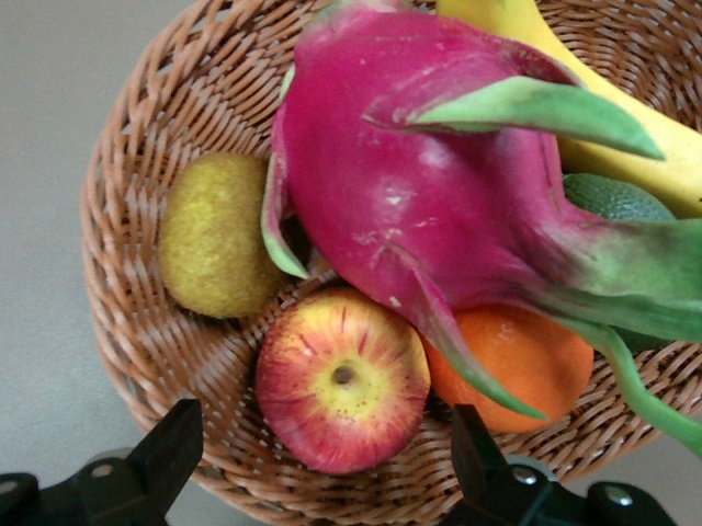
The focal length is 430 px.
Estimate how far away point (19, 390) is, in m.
0.214
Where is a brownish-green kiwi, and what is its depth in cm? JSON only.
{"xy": [217, 236], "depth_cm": 15.9}
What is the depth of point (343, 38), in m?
0.143
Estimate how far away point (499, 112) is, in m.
0.108
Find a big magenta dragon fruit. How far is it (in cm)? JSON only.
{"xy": [427, 208], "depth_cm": 12.6}
